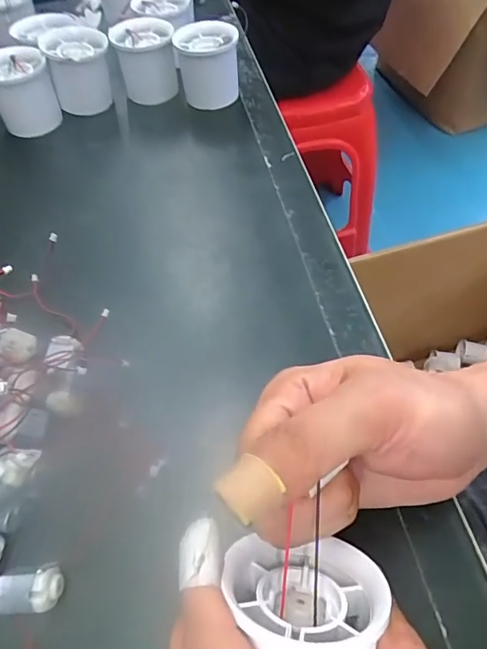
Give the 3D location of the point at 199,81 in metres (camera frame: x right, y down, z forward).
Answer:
(-0.039, -0.216, 0.409)

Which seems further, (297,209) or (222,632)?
(297,209)

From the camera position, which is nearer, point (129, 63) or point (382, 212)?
point (129, 63)

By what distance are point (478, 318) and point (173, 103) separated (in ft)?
2.724

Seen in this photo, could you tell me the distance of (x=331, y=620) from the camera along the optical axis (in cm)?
14.9

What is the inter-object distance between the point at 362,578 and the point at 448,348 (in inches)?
39.80

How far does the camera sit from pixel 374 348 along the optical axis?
0.268m

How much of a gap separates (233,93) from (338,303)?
0.829ft

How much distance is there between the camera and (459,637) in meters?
0.189

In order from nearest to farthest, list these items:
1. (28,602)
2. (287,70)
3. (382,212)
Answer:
(28,602) < (287,70) < (382,212)

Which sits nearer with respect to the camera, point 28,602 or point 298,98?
point 28,602

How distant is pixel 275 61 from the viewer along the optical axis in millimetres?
873

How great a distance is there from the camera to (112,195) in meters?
0.372

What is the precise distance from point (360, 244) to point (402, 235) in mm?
863

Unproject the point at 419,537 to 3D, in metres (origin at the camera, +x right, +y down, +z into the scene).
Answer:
(0.081, 0.098, 0.211)

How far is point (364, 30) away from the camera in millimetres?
833

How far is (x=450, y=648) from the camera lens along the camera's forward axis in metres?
0.187

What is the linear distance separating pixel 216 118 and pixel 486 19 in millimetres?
1370

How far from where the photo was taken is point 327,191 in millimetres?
1438

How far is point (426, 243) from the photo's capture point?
73.0 centimetres

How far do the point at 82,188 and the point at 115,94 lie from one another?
0.113 m

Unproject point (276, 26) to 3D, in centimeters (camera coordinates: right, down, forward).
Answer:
(6.3, -56.0, 86.5)

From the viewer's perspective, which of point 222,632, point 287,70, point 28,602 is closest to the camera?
point 222,632
